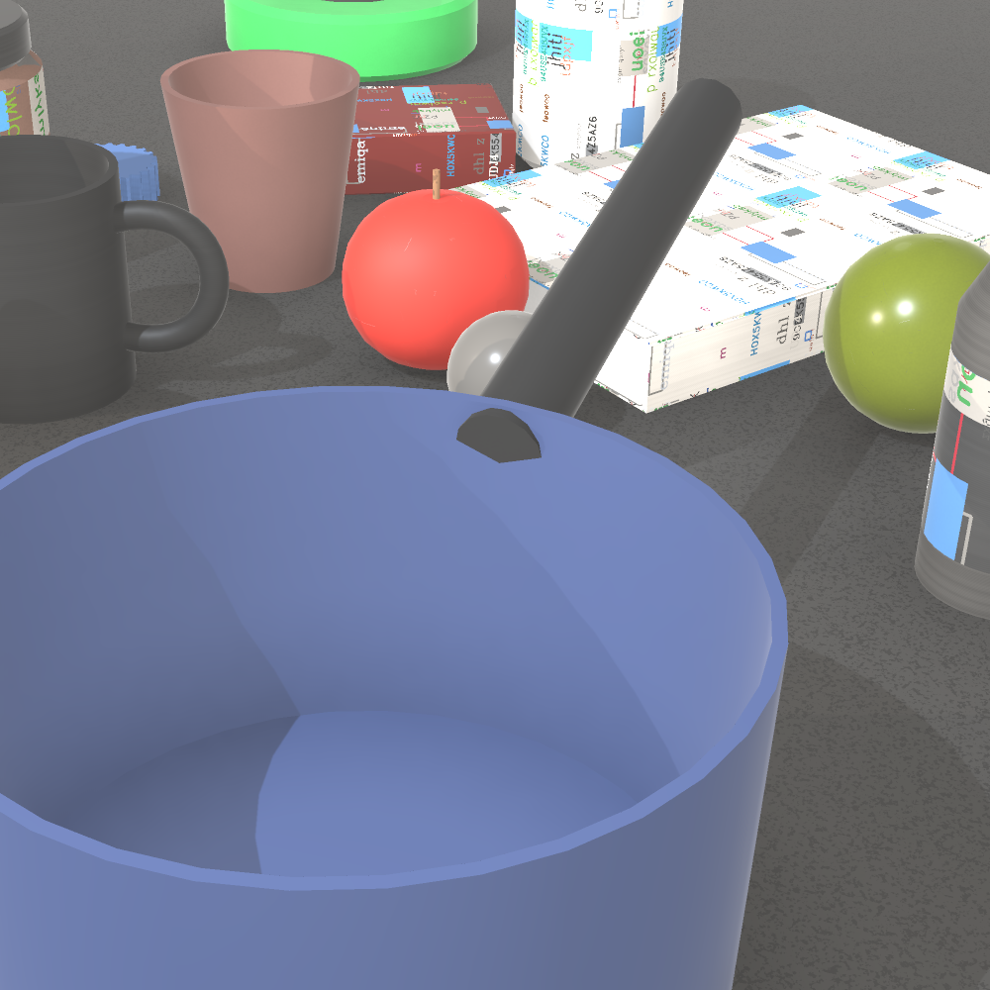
[INFO] the box seen at (428, 138) / the cup seen at (265, 158) distance: 5.4 inches
[INFO] larger camera distance the ball seen at (899, 327) or the cup seen at (265, 158): the cup
[INFO] the mug seen at (82, 279) range from camera: 22.8 inches
[INFO] the box seen at (428, 138) camera distance: 30.6 inches
[INFO] pixel (346, 549) or pixel (410, 269) farther away: pixel (410, 269)
[INFO] camera-to-pixel (56, 521) distance: 15.3 inches
